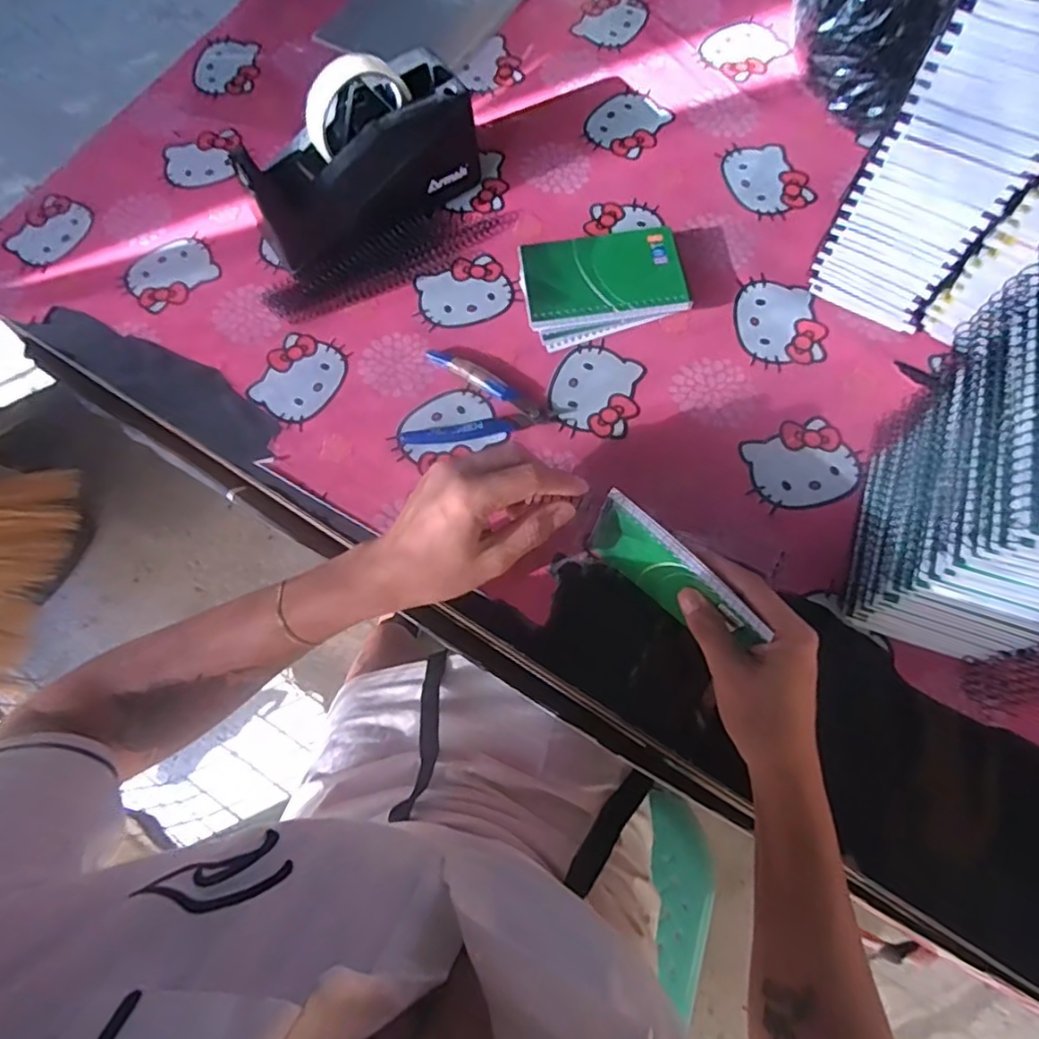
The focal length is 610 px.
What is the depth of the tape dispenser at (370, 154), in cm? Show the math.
Edge pixels: (257, 206), (466, 90)
Real size ~ 20.4 cm
Size in the image = sqrt((466 - 257)**2 + (206 - 90)**2) = 239 px
Depth = focal length * real size / size in the image = 610 * 20.4 / 239 = 52.1 cm
